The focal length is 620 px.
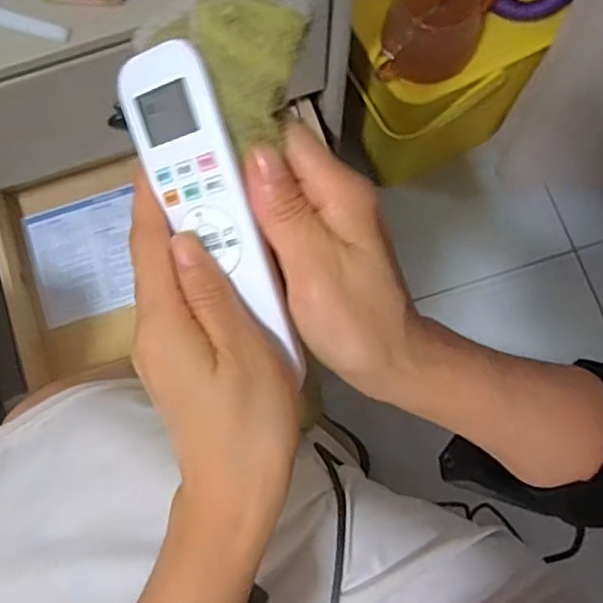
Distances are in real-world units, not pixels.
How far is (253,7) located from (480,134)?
66.8 centimetres

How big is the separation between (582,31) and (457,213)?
0.313 meters

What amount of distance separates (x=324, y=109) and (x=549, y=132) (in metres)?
0.260

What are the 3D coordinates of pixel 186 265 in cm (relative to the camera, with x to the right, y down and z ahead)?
(-4.6, -1.4, 24.4)

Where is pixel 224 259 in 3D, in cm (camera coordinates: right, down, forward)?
(-3.1, -1.7, 25.0)

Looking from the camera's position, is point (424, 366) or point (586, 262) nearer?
point (424, 366)

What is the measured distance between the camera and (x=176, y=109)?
0.781 feet

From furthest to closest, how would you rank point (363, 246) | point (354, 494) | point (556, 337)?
point (556, 337) > point (354, 494) > point (363, 246)

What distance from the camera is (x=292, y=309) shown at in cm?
24.6

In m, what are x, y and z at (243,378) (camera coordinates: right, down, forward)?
(-0.022, 0.029, 0.231)

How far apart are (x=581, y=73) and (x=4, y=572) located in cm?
66.3

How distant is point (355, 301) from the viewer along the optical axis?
0.234 m

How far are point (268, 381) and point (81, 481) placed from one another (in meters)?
0.199

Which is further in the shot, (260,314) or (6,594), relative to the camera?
(6,594)

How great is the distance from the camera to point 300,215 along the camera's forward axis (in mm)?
238

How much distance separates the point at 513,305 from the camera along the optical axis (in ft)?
2.933

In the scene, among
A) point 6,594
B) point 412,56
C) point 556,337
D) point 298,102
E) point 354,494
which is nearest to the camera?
point 6,594

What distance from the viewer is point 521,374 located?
27.2 cm

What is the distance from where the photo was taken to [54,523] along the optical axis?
35.3 cm

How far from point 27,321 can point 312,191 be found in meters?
0.520

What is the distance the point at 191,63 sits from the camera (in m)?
0.230

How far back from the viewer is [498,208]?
90.5cm

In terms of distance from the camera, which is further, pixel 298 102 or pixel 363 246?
pixel 298 102
